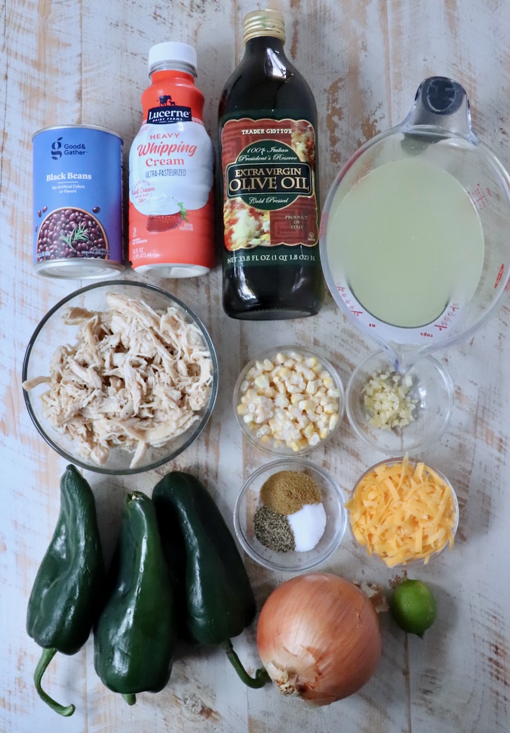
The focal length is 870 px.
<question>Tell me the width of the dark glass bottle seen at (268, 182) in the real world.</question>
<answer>77 millimetres</answer>
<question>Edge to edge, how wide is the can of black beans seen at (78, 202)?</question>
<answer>70 millimetres</answer>
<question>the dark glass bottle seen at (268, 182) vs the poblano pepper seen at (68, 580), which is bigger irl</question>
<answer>the dark glass bottle</answer>
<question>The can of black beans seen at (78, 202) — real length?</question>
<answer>122 millimetres</answer>
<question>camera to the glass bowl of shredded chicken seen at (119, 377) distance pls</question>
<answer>705 millimetres</answer>
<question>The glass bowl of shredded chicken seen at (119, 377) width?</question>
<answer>158 millimetres</answer>
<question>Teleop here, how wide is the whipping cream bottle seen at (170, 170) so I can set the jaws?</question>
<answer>66 millimetres</answer>
